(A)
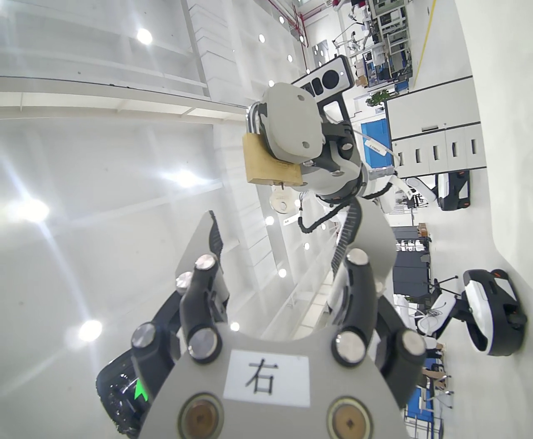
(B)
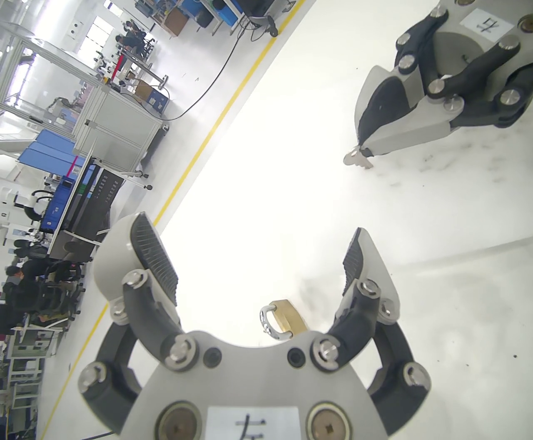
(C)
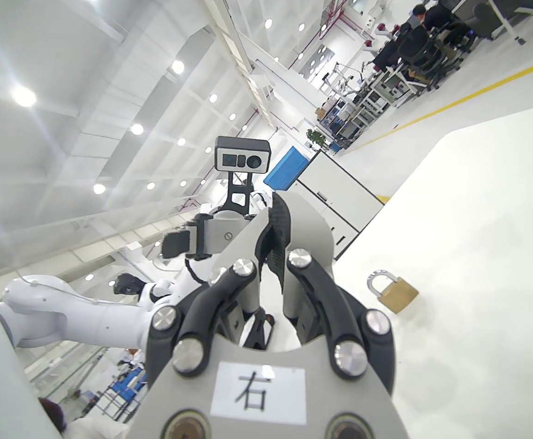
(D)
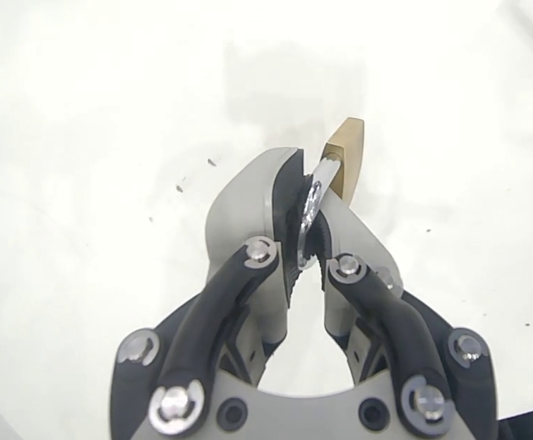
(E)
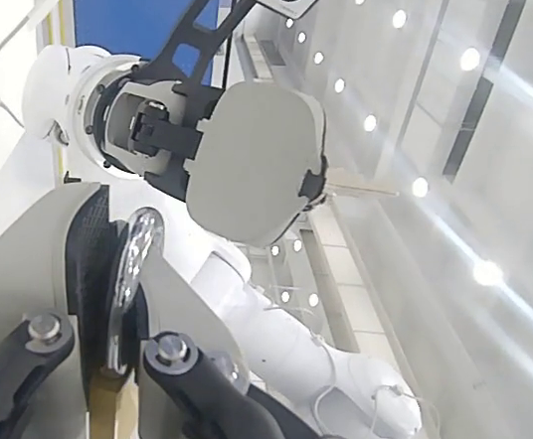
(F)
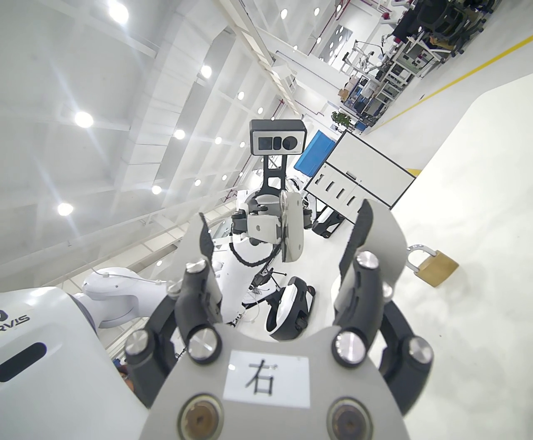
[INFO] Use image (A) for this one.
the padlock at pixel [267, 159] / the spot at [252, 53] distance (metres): 5.47
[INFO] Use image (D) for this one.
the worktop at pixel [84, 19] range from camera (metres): 0.15
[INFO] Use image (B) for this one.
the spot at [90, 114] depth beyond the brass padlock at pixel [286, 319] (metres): 2.09
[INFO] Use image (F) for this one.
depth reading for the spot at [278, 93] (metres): 6.25
